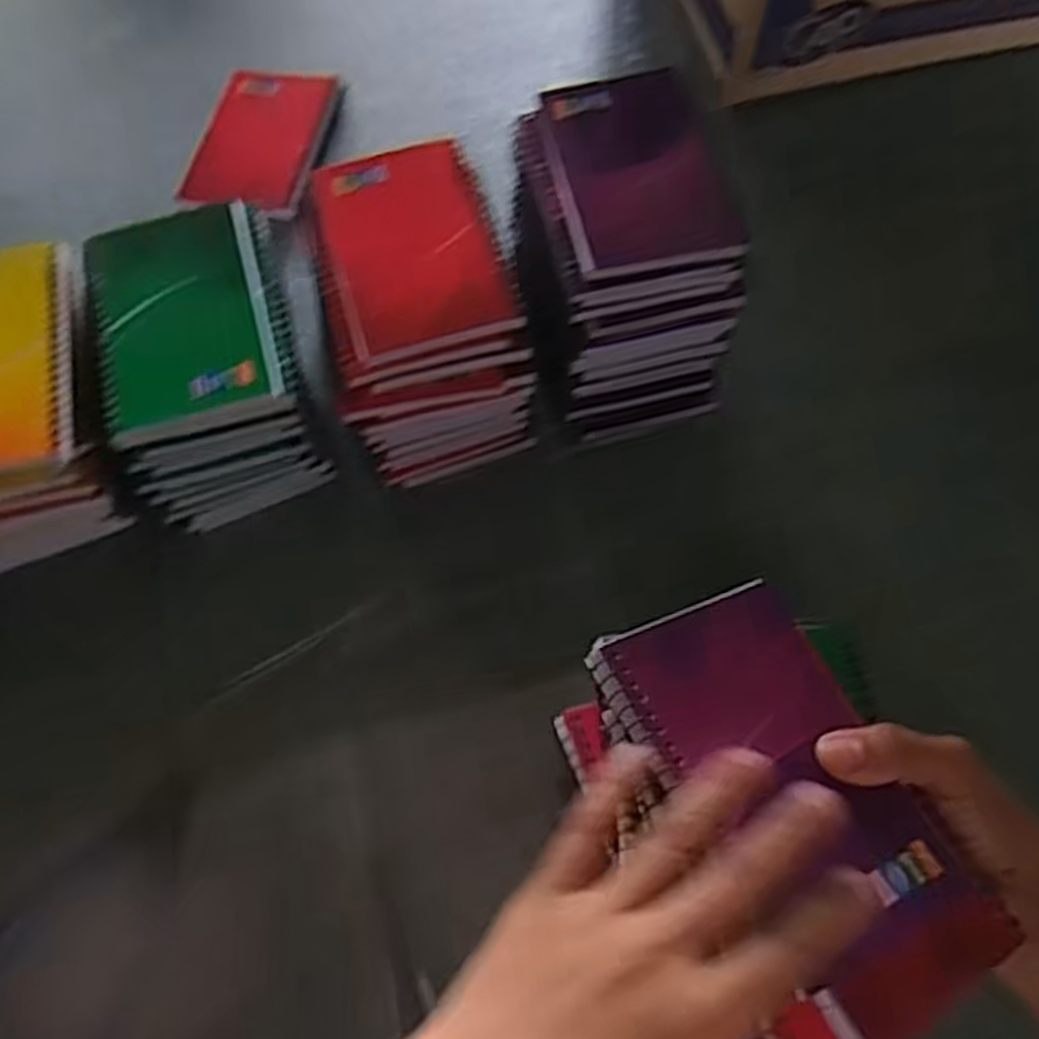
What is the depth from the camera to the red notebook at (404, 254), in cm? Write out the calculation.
Opposite edges: (385, 151), (448, 346)
True size across the line of sight: about 10.5 cm
Size in pixels = sqrt((448 - 385)^2 + (346 - 151)^2) = 205 px
Focal length: about 920 px
Distance from the camera = focal length * true size / size in pixels = 920 * 10.5 / 205 = 47.1 cm
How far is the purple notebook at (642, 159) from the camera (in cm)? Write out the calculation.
Opposite edges: (610, 79), (666, 266)
True size across the line of sight: about 10.1 cm
Size in pixels = sqrt((666 - 610)^2 + (266 - 79)^2) = 195 px
Distance from the camera = focal length * true size / size in pixels = 920 * 10.1 / 195 = 47.7 cm
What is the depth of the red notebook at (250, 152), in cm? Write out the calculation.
Opposite edges: (177, 198), (340, 79)
True size across the line of sight: about 13.9 cm
Size in pixels = sqrt((340 - 177)^2 + (198 - 79)^2) = 202 px
Distance from the camera = focal length * true size / size in pixels = 920 * 13.9 / 202 = 63.3 cm
